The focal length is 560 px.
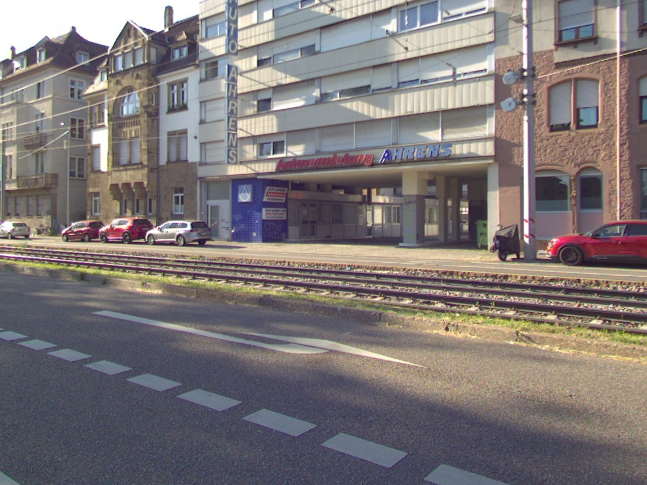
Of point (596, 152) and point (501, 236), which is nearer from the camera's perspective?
point (501, 236)

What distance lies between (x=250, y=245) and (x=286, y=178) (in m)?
4.89

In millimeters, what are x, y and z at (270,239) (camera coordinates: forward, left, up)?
(34946, 3399, 181)

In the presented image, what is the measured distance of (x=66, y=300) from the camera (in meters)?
9.00

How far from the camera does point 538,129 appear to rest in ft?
82.0

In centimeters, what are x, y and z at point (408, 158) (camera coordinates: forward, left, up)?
(2824, -410, 407)

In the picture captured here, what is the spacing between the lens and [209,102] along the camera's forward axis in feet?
121

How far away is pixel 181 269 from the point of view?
17613 millimetres

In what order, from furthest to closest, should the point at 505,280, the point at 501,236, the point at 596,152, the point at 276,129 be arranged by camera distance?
the point at 276,129 → the point at 596,152 → the point at 501,236 → the point at 505,280

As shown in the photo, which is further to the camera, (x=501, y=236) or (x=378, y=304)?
(x=501, y=236)

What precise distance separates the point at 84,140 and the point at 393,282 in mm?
46564

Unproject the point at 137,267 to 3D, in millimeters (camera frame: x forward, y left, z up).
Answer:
(18044, 6157, -821)

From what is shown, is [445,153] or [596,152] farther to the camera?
[445,153]

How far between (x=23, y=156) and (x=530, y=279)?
2019 inches

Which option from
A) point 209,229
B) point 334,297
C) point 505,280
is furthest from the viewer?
point 209,229

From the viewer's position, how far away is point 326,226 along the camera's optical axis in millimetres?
39829

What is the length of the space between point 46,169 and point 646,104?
4606 cm

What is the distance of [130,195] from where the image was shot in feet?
136

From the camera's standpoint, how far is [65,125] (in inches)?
1963

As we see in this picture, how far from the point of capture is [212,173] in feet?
119

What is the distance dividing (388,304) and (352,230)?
3267 cm

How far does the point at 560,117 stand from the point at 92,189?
3551 centimetres

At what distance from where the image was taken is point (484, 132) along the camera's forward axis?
2646 cm
